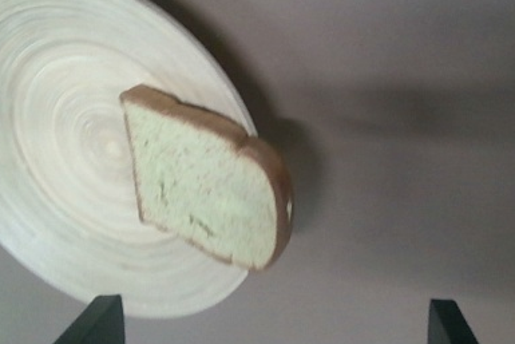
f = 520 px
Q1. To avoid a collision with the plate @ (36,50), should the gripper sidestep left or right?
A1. Right

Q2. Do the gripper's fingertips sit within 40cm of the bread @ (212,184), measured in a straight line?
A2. Yes

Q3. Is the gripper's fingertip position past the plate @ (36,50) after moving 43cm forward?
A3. Yes

